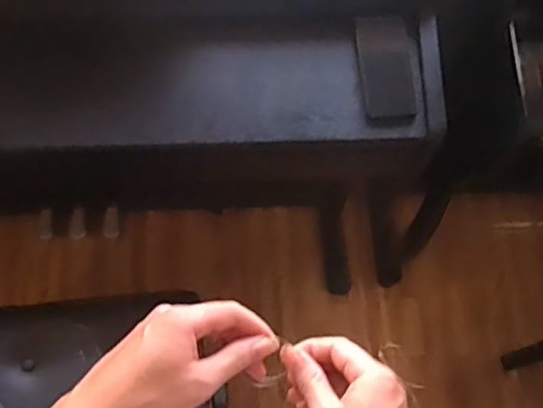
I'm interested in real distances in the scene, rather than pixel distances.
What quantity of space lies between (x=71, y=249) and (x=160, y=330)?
131.0cm

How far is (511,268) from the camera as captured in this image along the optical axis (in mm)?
1740

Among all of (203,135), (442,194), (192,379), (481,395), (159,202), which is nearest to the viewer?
(192,379)

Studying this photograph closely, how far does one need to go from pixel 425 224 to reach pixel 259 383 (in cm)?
99.9

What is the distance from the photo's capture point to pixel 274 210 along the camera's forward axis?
1697mm

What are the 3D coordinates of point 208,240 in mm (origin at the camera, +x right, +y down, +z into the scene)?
(-187, 106, 1696)

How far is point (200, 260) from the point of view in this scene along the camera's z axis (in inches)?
66.69

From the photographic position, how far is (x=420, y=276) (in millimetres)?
1737

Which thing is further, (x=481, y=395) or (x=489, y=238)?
(x=489, y=238)

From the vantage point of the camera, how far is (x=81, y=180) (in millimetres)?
1603

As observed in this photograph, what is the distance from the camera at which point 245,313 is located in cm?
41.7

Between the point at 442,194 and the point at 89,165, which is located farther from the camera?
the point at 89,165

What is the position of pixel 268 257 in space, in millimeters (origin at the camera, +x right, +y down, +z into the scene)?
(-12, 155, 1694)

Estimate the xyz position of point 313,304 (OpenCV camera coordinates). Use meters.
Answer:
(0.118, 0.288, 1.664)

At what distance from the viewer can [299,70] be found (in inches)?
35.20

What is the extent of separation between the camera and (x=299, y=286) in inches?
66.07

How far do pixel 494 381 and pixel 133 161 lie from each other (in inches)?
44.49

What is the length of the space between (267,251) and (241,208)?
0.481ft

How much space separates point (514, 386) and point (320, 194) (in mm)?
728

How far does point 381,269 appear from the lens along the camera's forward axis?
163.2cm

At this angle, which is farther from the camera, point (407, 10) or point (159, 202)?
point (159, 202)

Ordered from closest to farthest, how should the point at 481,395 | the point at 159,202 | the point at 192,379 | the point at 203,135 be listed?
1. the point at 192,379
2. the point at 203,135
3. the point at 481,395
4. the point at 159,202

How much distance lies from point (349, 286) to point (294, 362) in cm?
124.0
